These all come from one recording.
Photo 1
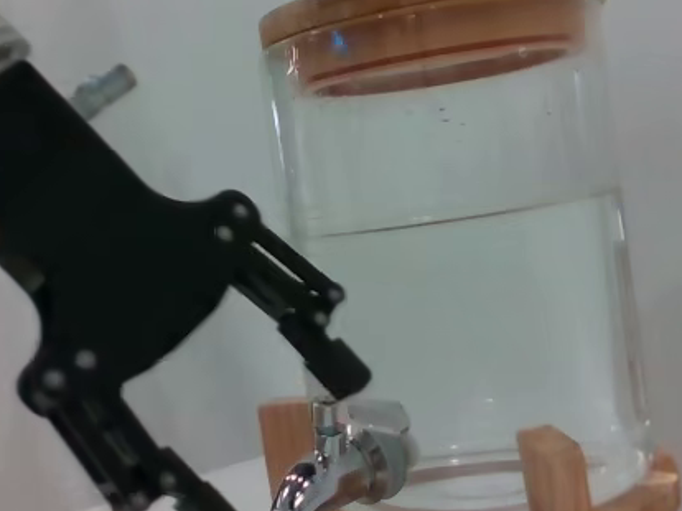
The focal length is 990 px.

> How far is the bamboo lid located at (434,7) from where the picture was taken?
383 millimetres.
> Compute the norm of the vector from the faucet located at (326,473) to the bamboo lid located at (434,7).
188 millimetres.
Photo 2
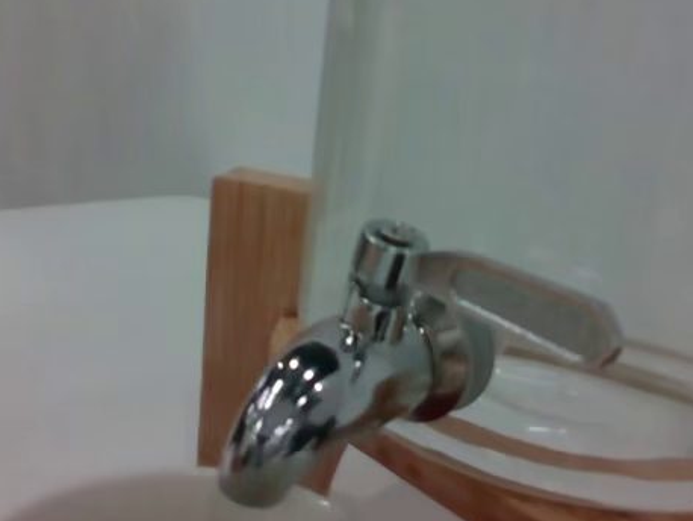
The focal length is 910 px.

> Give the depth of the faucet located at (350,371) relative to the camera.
193 millimetres.
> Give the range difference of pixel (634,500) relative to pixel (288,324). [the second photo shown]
-72 millimetres.
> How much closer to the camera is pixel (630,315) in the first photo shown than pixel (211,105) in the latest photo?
263 millimetres.
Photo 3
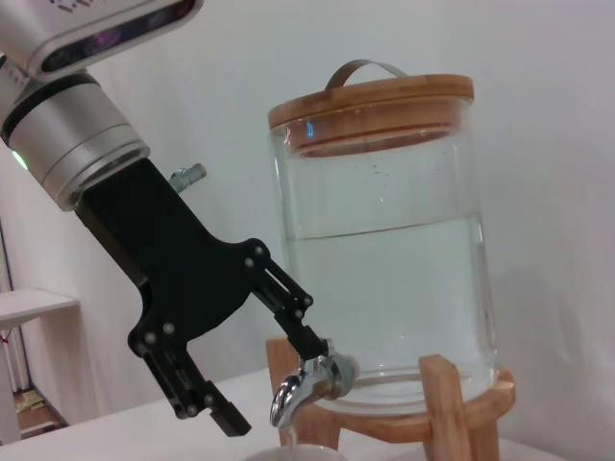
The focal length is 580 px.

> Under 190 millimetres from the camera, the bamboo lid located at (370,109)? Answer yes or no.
No.
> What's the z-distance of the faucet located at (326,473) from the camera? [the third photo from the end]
400 millimetres.
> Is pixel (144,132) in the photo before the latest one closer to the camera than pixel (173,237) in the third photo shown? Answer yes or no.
No.
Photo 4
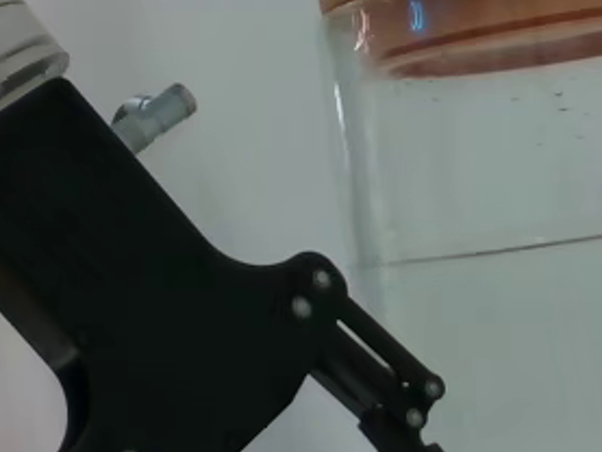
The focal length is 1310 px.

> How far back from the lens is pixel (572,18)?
383 millimetres.
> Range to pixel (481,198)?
399 millimetres.
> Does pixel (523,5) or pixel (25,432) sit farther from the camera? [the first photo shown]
Pixel (25,432).
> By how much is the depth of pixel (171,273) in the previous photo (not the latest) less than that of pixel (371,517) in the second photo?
77 millimetres.
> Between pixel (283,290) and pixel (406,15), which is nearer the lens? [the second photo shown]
Pixel (406,15).
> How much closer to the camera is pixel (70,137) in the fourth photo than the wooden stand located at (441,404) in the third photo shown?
50 millimetres.
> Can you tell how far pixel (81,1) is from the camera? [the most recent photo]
1183 millimetres.
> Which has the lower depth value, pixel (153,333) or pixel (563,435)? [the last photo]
Pixel (153,333).
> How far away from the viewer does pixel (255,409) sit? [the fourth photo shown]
320 millimetres.
